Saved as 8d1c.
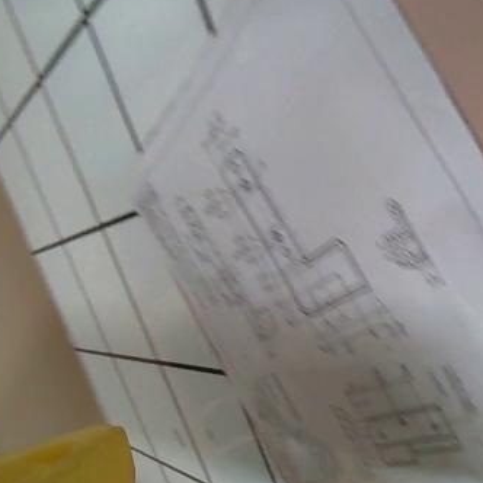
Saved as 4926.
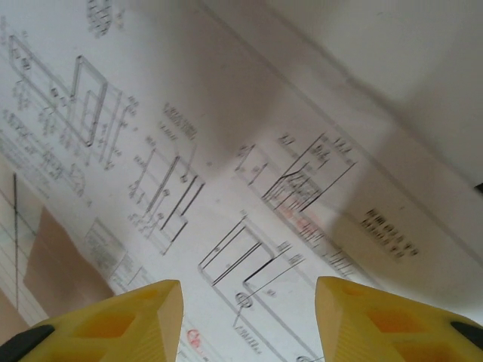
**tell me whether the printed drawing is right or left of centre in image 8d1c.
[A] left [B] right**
[B]

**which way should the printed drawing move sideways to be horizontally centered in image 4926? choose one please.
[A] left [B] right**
[B]

